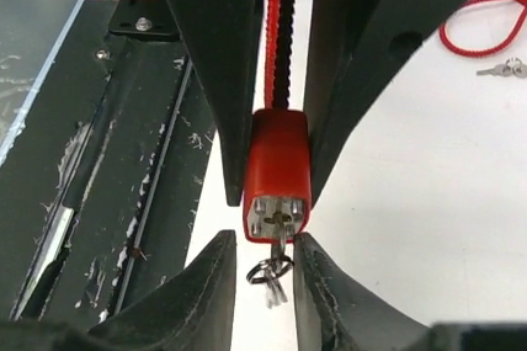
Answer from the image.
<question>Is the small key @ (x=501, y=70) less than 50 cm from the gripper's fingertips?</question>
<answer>yes</answer>
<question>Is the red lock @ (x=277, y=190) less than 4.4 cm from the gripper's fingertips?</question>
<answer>yes</answer>
